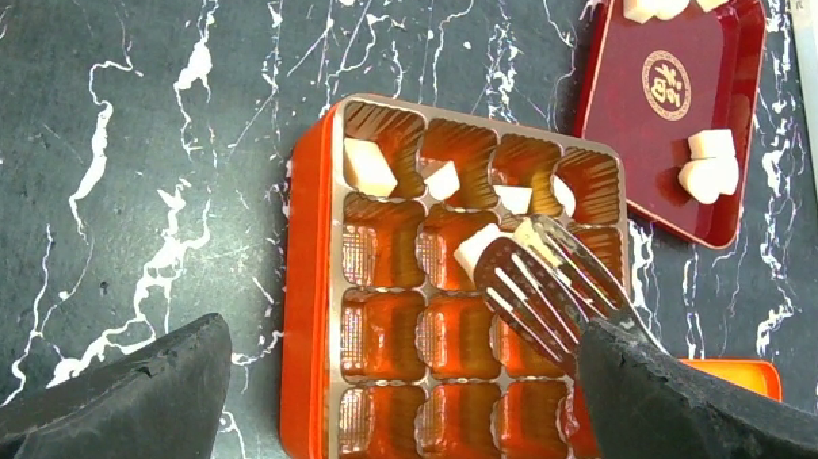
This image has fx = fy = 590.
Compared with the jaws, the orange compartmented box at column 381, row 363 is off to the left.
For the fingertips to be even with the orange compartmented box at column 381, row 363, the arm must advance 0.071 m.
